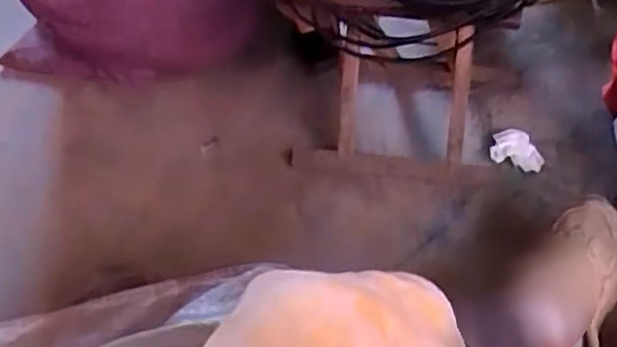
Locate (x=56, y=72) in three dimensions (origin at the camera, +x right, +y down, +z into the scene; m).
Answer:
(-0.451, -0.180, 1.280)

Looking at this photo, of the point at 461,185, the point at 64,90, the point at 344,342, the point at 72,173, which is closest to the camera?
the point at 344,342

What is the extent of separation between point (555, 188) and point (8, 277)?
778 millimetres

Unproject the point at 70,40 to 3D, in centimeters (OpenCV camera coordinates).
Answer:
(-39.1, -21.7, 117.2)

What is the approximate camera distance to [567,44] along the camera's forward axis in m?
1.344

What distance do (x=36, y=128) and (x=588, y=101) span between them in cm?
90.5

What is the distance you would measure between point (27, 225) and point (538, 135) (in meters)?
0.790

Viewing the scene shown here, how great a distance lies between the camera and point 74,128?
1160 mm

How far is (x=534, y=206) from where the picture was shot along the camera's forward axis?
98.1cm

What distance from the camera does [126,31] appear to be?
113.6 centimetres

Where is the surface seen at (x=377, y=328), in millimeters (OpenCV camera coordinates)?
(43, 97, 452)

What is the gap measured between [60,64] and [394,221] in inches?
26.68

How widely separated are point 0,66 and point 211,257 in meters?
0.674

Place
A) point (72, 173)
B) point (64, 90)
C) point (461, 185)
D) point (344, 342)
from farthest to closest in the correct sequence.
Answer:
point (64, 90), point (72, 173), point (461, 185), point (344, 342)

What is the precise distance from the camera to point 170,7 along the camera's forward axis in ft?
3.641

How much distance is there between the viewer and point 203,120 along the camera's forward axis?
111.6 cm

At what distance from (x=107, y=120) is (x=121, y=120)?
3.0cm

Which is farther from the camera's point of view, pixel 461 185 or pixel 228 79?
pixel 228 79

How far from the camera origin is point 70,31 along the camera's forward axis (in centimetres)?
113.8

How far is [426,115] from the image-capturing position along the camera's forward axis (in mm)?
1240

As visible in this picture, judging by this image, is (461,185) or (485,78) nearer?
(461,185)

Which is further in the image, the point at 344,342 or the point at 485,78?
the point at 485,78

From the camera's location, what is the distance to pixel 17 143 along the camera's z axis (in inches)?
47.67
